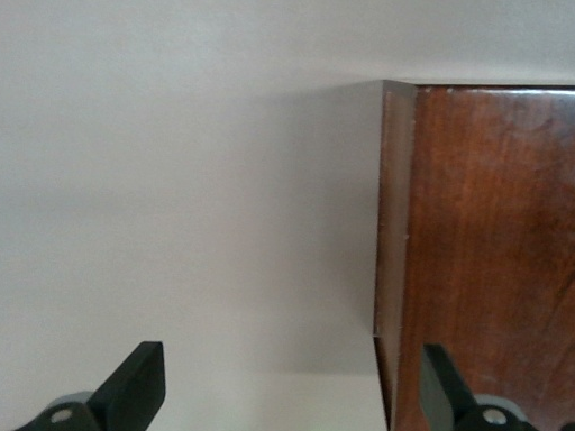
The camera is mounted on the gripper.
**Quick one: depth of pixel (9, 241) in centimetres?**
62.0

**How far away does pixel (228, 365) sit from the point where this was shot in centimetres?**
64.5

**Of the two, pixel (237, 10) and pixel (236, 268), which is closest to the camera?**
pixel (237, 10)

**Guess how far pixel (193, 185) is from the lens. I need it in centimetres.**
56.5

